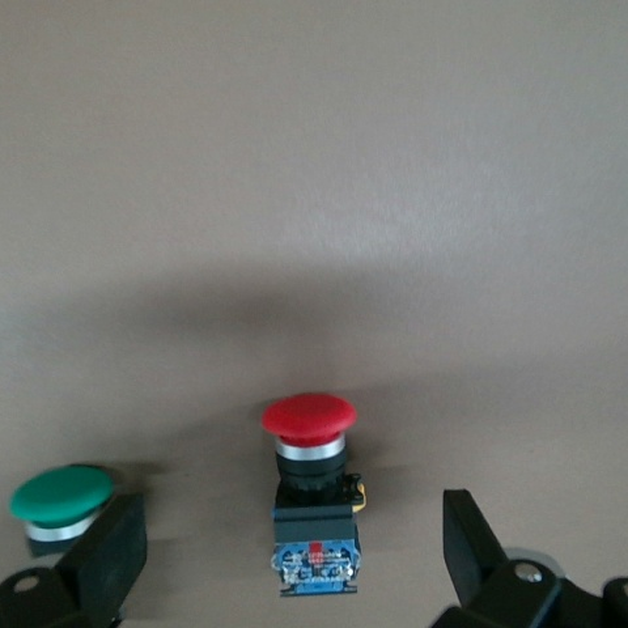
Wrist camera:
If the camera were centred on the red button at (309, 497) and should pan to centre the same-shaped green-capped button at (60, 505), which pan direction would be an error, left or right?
right
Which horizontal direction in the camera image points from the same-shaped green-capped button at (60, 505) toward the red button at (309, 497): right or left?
right
